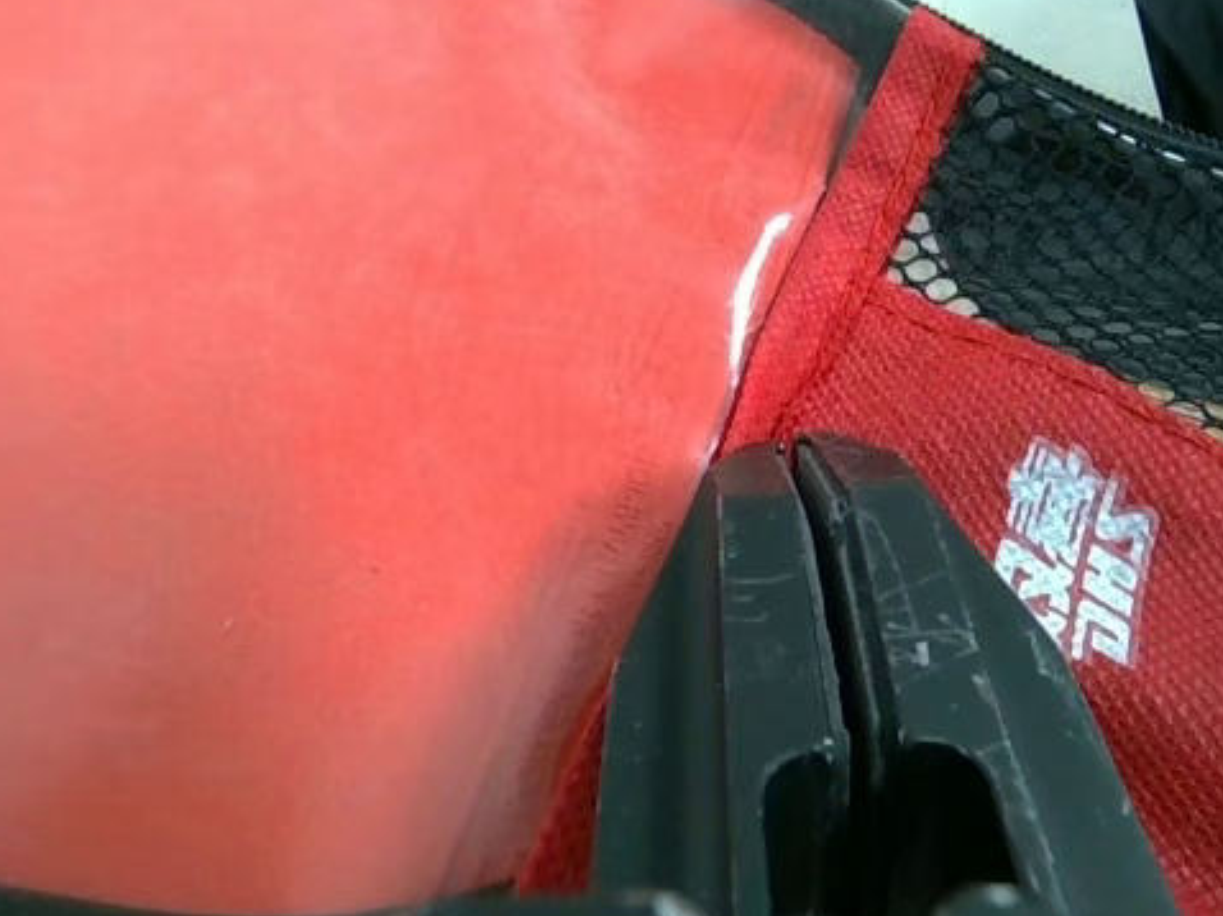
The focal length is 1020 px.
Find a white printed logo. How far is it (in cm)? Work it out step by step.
Pixel: (1073, 553)
Edge pixels: (1003, 539), (1147, 564)
Size in pixels = √((1147 - 1003)² + (564 - 539)²) = 146 px
Physical size ≈ 1.5 cm
Distance = focal length · physical size / size in pixels = 1020 · 1.5 / 146 = 10.5 cm
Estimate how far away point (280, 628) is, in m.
0.093
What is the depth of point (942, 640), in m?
0.066
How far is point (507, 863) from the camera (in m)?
0.086
